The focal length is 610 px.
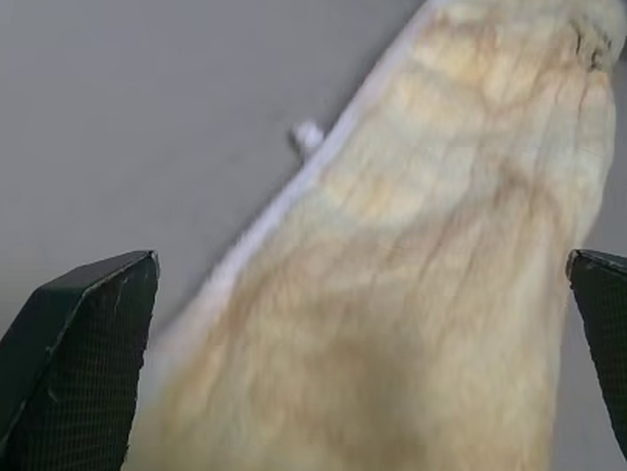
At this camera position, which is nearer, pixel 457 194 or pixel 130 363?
pixel 130 363

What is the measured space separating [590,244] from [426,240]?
85mm

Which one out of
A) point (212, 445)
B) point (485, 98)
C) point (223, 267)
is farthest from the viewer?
point (485, 98)

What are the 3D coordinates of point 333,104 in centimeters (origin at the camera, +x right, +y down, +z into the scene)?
(0.9, -5.9, 27.6)

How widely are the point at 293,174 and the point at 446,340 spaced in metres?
0.09

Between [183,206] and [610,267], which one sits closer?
[610,267]

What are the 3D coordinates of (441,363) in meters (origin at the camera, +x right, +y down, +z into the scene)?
(0.034, 0.034, 0.164)

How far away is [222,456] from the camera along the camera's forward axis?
13.7cm

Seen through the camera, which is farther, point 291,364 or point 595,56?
point 595,56

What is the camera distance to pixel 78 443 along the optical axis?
70 mm

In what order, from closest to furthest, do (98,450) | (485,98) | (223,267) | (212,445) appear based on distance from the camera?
(98,450)
(212,445)
(223,267)
(485,98)

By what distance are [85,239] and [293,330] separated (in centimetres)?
7.6

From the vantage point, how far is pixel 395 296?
0.588ft

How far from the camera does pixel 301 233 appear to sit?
196 mm

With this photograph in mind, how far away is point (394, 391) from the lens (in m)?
0.15

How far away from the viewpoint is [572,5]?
361 mm

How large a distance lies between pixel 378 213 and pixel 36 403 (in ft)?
0.53

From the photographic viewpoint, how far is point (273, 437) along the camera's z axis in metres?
0.14

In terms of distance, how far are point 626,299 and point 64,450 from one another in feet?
0.25

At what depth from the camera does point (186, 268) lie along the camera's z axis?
0.623 feet

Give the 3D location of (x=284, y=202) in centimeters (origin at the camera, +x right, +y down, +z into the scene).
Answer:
(-1.0, -1.2, 21.5)

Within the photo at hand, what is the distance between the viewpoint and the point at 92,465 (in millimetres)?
74

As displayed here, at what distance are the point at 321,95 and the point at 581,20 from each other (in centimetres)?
17.6
